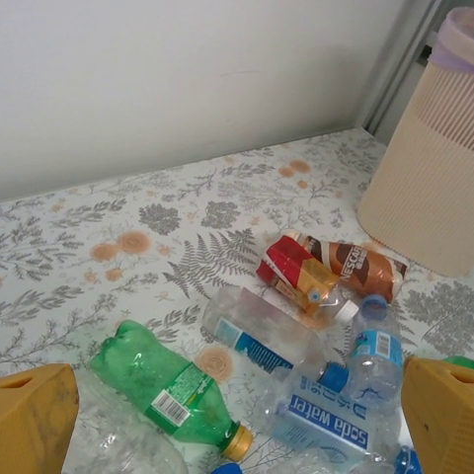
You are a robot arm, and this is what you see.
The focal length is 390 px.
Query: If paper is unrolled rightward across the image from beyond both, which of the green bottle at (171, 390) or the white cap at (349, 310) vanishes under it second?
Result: The white cap
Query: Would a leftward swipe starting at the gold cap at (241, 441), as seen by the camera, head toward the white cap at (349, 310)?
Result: No
